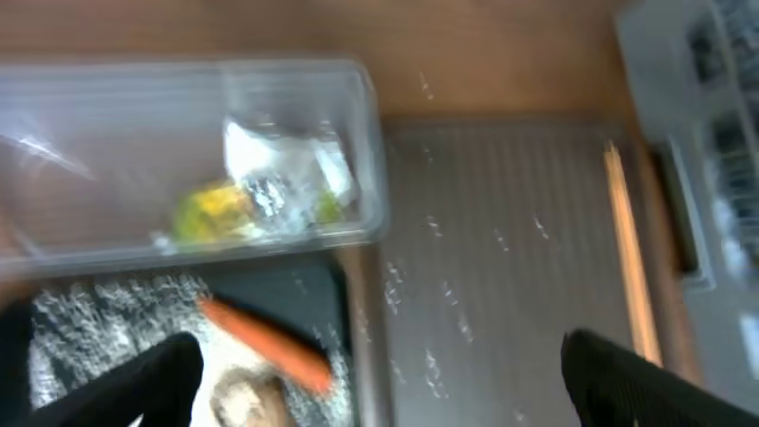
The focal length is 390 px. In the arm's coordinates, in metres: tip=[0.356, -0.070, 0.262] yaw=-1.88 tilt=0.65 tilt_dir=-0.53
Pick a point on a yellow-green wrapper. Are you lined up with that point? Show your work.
Yellow-green wrapper: at (208, 214)
Spot straight below the gripper: (333, 300)
Offset right in the image ≈ -0.109 m
Offset up in the image ≈ 0.071 m
Image right, in the arm's axes = (cos(yaw), sin(yaw)) = (cos(-1.88), sin(-1.88)) = (-0.304, -0.953)
Image up, in the arm's axes = (-sin(yaw), cos(yaw)) = (0.953, -0.304)
Move = offset right × image right + offset up × image up = -0.109 × (-0.304, -0.953) + 0.071 × (0.953, -0.304) = (0.101, 0.082) m
Goal = tip + move = (0.356, -0.070) + (0.101, 0.082) = (0.457, 0.012) m
Length of the move = √(0.101² + 0.082²) = 0.130 m
Lined up (within 0.02 m)? 0.130 ≥ 0.02, so no
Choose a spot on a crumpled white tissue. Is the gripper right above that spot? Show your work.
Crumpled white tissue: at (285, 160)
Spot straight below the gripper: (333, 300)
Offset right in the image ≈ -0.048 m
Offset up in the image ≈ 0.125 m
Image right, in the arm's axes = (cos(yaw), sin(yaw)) = (cos(-1.88), sin(-1.88)) = (-0.304, -0.953)
Image up, in the arm's axes = (-sin(yaw), cos(yaw)) = (0.953, -0.304)
Move = offset right × image right + offset up × image up = -0.048 × (-0.304, -0.953) + 0.125 × (0.953, -0.304) = (0.134, 0.008) m
Goal = tip + move = (0.356, -0.070) + (0.134, 0.008) = (0.490, -0.062) m
Length of the move = √(0.134² + 0.008²) = 0.134 m
Lined up (within 0.02 m)? 0.134 ≥ 0.02, so no
